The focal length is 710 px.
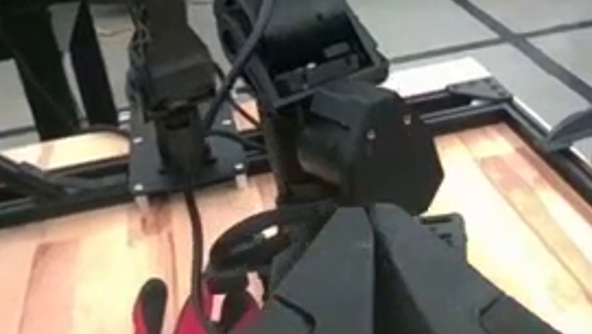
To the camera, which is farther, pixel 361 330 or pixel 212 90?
pixel 212 90

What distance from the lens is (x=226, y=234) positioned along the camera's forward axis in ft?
1.686

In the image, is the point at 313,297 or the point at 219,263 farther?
the point at 219,263

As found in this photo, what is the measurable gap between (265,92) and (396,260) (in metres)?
0.333

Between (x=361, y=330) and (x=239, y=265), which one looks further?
(x=239, y=265)

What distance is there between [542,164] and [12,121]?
2.732 m

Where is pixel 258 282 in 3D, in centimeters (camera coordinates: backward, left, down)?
(-51.1, 2.6, 8.2)

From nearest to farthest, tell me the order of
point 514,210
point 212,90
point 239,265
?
1. point 239,265
2. point 514,210
3. point 212,90

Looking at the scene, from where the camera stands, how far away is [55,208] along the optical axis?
0.754m

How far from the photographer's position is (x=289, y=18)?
0.416 meters

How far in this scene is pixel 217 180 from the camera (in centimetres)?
76.4

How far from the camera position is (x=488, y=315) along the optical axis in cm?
7.1

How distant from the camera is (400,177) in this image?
39.1 centimetres

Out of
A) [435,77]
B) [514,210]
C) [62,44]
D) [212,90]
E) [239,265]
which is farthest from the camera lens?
[62,44]

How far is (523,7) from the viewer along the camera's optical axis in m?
3.426

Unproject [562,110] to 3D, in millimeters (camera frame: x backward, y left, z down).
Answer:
(-2538, -965, -207)

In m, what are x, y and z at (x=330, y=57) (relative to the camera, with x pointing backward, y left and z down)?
(-0.431, -0.021, -0.067)

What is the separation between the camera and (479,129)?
0.802 m

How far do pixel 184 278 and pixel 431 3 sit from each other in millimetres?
3229

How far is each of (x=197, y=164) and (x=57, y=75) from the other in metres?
0.567

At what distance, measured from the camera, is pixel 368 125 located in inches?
14.65

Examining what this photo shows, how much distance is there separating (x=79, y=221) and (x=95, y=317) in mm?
155
